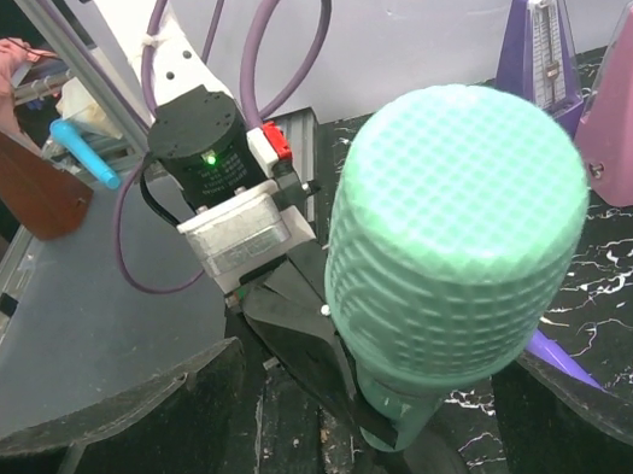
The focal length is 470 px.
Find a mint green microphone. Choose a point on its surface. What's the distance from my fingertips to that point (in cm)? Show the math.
Where the fingertips would meet: at (364, 350), depth ~ 14.9 cm
Mint green microphone: at (453, 234), depth ~ 7.0 cm
Ahead = object depth - fingertip depth = 7.0 - 14.9 = -7.9 cm
Right of the fingertips ~ 1.4 cm
Down from the fingertips ~ -2.7 cm
Total distance = sqrt(ahead**2 + right**2 + down**2) = sqrt((-7.9)**2 + 1.4**2 + (-2.7)**2) = 8.5 cm
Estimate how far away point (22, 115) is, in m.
1.17
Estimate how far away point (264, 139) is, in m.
0.22
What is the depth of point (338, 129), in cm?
79.3
